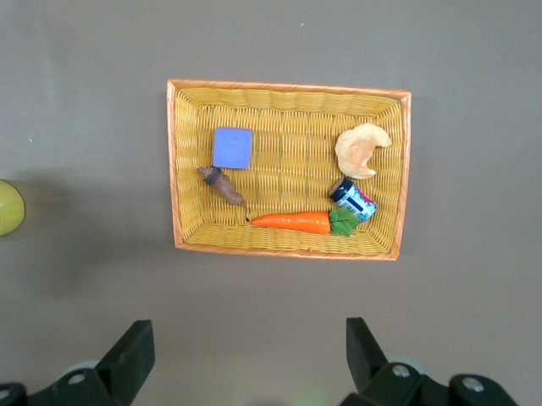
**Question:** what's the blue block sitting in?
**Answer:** a yellow wicker basket

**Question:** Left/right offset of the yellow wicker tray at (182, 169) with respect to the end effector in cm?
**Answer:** 14.0 cm to the left, approximately.

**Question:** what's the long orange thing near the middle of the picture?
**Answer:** a carrot with a green top

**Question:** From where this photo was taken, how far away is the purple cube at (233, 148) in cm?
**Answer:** Close to 53.8 cm.

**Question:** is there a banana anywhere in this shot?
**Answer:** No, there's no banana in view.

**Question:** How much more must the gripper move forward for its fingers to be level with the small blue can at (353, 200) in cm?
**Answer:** The small blue can at (353, 200) is 40.5 cm ahead.

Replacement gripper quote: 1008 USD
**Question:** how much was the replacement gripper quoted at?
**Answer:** It was quoted at 1008 USD.

